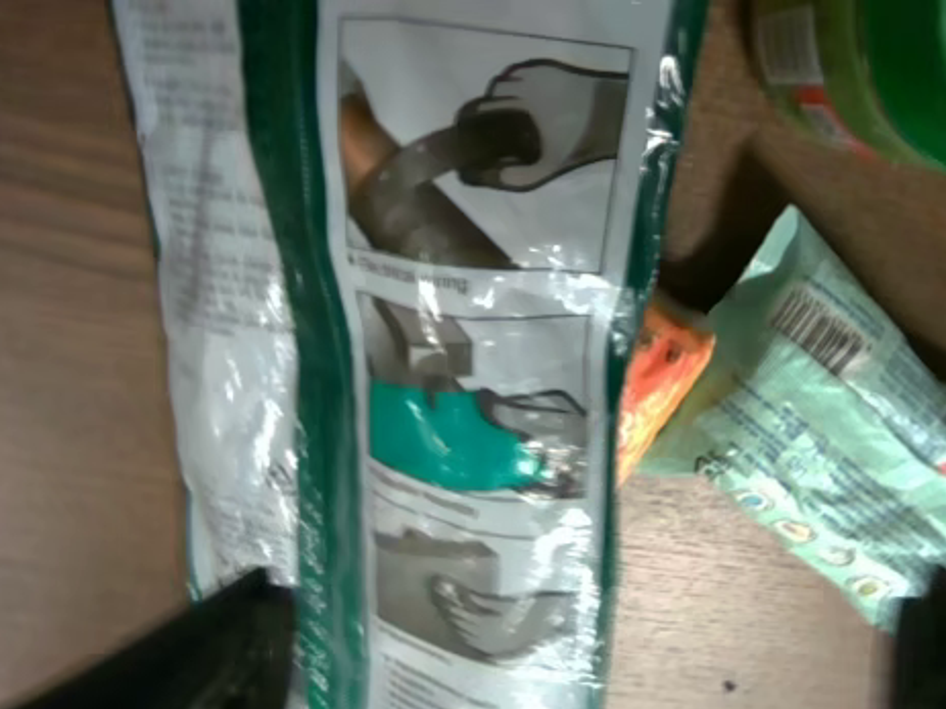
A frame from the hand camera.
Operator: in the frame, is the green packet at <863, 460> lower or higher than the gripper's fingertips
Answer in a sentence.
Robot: The green packet at <863, 460> is higher in the frame.
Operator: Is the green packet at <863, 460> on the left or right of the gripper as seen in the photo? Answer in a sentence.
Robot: For alignment with the green packet at <863, 460>, the direction of travel is right.
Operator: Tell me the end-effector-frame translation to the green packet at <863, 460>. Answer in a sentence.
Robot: Measured from the fingertips in the gripper's own frame, the green packet at <863, 460> lies 8.3 cm right, 2.7 cm down and 8.1 cm forward.
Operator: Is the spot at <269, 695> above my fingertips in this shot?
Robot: No.
